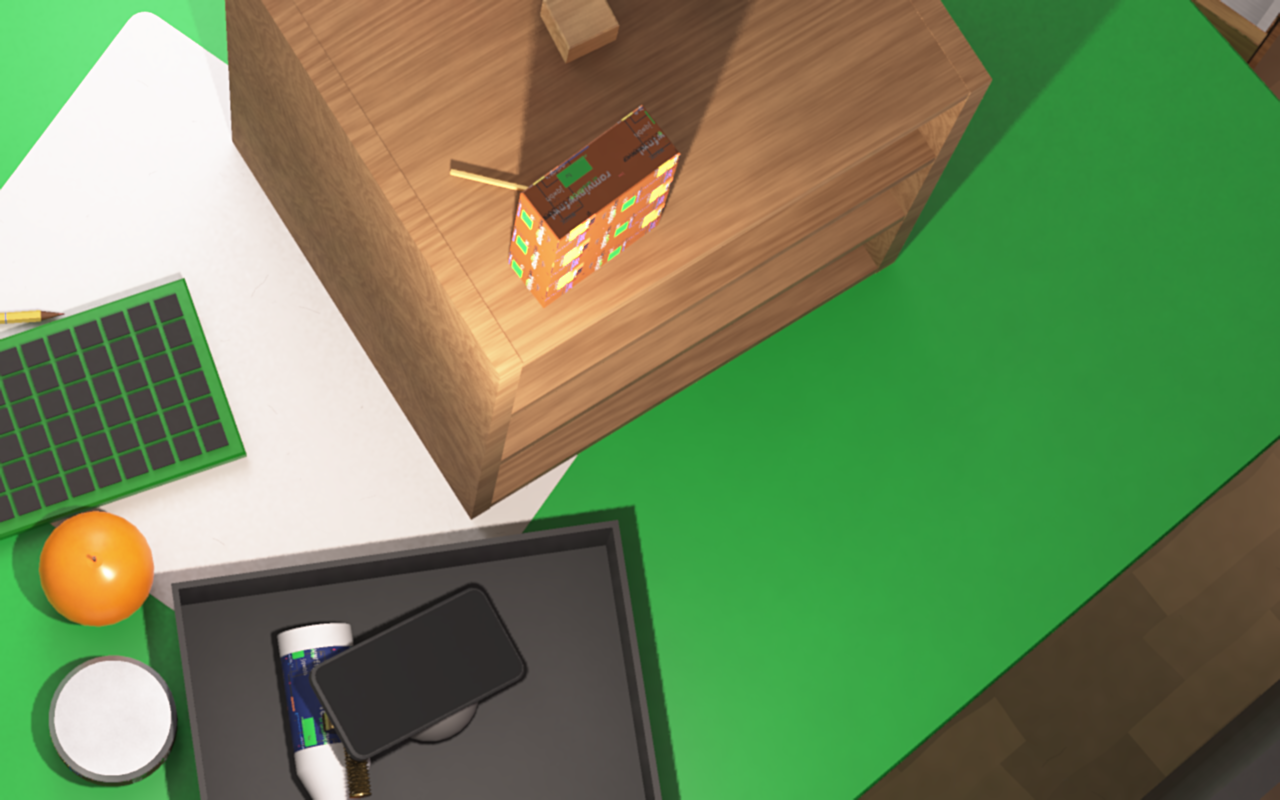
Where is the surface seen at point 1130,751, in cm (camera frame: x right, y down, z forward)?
(43.1, 30.9, 427.9)

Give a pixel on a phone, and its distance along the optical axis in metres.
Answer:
[416, 674], 3.212 metres

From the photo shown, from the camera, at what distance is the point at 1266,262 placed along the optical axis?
339.6cm

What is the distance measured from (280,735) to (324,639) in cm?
8.1

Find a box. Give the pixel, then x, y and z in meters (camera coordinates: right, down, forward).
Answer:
[592,206], at (-0.026, -0.107, 2.694)

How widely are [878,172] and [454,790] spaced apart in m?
0.541

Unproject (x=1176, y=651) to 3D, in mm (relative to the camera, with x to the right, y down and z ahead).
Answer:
(474, 222, 4300)

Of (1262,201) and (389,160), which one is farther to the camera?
(1262,201)

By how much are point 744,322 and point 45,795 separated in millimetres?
574

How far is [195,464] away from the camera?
330.1 cm

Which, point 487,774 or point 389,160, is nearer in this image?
point 389,160

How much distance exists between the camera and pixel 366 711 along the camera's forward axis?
3188mm

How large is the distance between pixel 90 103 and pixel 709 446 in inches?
19.22

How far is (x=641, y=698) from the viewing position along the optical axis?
3229 mm

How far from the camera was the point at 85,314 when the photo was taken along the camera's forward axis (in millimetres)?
3316

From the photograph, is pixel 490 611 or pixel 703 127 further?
pixel 490 611

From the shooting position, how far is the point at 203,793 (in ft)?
10.486

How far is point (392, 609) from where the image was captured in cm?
330.2

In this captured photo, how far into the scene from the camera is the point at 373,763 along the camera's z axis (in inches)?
129.14
